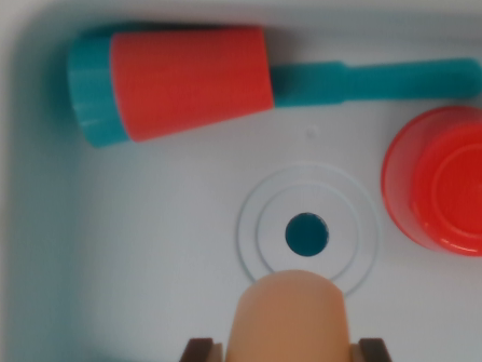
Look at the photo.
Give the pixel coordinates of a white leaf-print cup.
I can't find the white leaf-print cup in this picture.
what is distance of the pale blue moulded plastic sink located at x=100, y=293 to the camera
around 0.272m
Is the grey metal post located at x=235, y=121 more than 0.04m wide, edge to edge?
I don't see a grey metal post.
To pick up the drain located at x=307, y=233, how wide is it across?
around 0.017m
